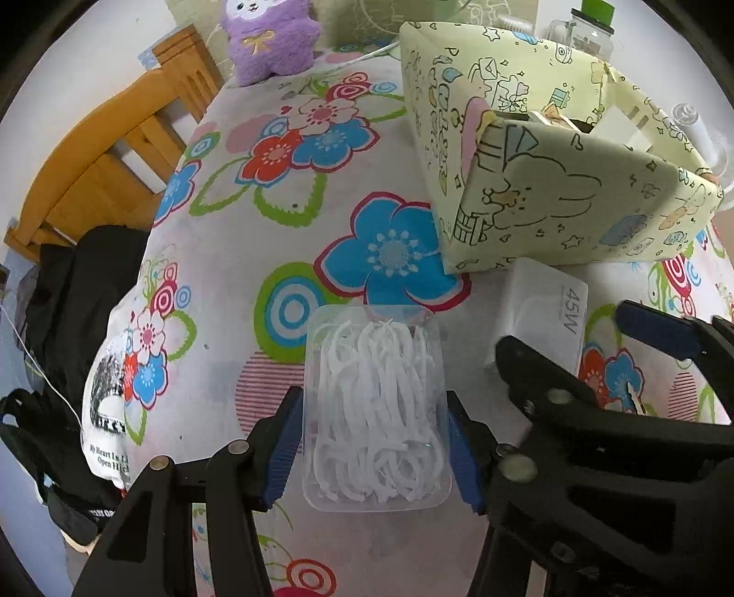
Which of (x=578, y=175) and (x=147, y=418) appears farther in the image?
(x=147, y=418)

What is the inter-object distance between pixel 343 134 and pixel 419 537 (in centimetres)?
28.3

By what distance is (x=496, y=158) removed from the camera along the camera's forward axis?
69mm

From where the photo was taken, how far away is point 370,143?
7.46 inches

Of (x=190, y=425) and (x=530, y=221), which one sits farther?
(x=190, y=425)

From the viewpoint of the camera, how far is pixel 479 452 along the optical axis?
0.231ft

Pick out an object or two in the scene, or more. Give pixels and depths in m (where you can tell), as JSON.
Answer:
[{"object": "storage box", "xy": [527, 193], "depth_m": 0.081}, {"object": "charger", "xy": [545, 312], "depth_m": 0.113}, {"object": "black bag", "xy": [69, 299]}, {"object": "wooden chair", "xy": [114, 152]}, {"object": "purple plush", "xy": [271, 41]}]

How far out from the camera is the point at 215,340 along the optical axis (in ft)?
0.507

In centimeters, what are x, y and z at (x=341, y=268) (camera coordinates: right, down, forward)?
(-1.6, -3.0, 15.8)

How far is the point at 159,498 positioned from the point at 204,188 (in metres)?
0.245

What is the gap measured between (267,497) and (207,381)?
0.113 m

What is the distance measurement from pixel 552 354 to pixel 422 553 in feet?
0.391

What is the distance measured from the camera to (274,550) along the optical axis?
0.113 metres

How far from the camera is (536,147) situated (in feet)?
0.201

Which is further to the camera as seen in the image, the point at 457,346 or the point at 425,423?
the point at 457,346

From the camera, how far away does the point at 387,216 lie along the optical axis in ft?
0.543

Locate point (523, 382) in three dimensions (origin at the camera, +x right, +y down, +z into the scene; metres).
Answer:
(0.050, 0.020, 0.080)

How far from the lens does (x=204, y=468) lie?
2.55 inches
